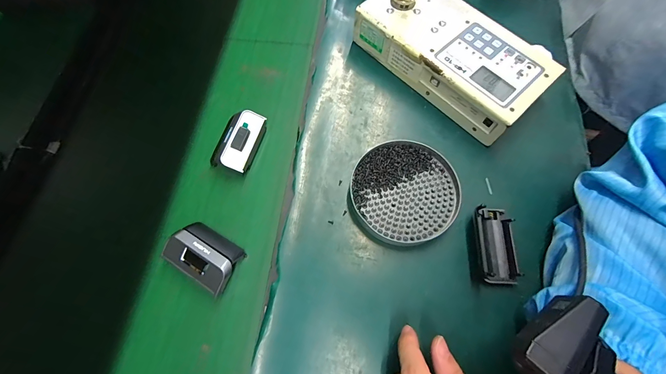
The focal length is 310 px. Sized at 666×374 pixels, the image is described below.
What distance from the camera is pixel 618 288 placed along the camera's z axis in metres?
0.23

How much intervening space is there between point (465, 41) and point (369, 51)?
0.12 meters

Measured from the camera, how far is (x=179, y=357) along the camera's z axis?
30.1 cm

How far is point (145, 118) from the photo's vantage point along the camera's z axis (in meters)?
0.60

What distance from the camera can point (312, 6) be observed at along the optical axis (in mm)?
441

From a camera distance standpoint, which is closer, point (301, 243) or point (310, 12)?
point (301, 243)

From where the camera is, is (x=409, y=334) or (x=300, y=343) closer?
(x=409, y=334)

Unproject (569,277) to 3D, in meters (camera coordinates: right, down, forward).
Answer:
(0.199, 0.076, 0.259)

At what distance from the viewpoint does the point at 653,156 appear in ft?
0.82

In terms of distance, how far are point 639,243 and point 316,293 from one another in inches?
10.79

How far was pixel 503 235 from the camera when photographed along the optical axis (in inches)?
12.61

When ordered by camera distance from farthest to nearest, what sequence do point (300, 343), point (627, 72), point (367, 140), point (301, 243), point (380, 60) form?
point (627, 72) > point (380, 60) > point (367, 140) > point (301, 243) > point (300, 343)

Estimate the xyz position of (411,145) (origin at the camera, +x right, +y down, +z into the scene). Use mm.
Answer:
(88, -47, 346)

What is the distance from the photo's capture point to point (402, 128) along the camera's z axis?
375mm

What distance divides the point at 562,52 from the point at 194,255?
551mm

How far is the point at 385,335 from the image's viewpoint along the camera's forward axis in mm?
294

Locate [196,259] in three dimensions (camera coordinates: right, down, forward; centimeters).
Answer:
(-13.6, 7.2, 30.6)

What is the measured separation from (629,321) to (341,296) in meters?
0.22

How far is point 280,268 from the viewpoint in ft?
1.02

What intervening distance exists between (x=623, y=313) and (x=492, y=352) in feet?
0.36

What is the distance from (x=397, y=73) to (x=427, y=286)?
26.2 centimetres

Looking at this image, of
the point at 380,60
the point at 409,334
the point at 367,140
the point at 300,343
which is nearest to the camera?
the point at 409,334

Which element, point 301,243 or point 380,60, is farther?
point 380,60
